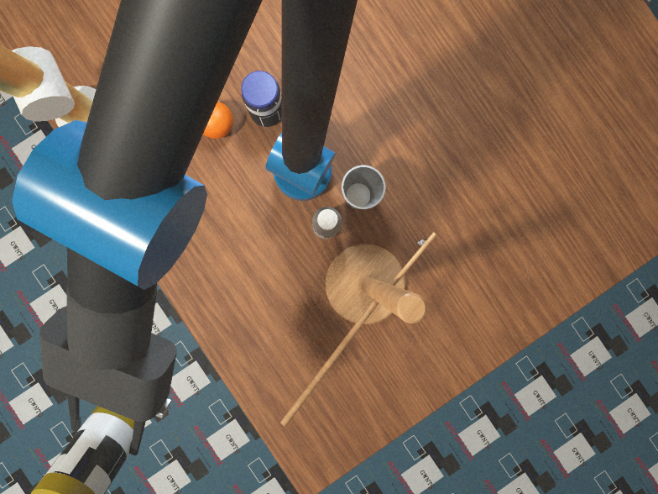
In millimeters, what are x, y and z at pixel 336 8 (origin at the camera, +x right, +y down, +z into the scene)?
(6, -171, 338)

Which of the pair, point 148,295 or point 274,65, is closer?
point 148,295

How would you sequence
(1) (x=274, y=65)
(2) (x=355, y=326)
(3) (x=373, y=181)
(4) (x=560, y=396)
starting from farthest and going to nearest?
(4) (x=560, y=396) > (1) (x=274, y=65) > (3) (x=373, y=181) > (2) (x=355, y=326)

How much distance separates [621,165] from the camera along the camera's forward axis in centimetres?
84.8

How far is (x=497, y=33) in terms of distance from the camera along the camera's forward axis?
85.0cm

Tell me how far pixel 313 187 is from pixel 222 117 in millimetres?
210

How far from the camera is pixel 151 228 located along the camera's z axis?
0.871 feet

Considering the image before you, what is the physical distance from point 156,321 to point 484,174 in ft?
4.279

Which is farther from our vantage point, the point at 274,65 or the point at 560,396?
the point at 560,396

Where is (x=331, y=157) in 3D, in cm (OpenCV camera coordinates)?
(0.5, -13.5, 71.2)

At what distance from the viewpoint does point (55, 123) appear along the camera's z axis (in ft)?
2.715

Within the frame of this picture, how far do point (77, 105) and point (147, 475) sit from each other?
4.684ft

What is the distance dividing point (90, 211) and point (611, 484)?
206.4 centimetres

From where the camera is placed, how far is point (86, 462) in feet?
1.398

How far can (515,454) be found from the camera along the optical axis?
1716 millimetres

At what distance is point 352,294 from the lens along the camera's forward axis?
2.682ft

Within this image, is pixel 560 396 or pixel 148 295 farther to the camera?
pixel 560 396

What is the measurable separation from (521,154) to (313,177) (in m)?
0.401

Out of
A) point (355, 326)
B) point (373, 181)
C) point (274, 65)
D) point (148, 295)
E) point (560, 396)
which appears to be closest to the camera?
point (148, 295)

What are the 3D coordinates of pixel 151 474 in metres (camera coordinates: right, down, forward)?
(-0.633, 0.810, 1.684)

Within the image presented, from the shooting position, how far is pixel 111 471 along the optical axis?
1.446 feet

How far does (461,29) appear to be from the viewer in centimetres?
84.8

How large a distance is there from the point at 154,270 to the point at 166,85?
0.402 feet
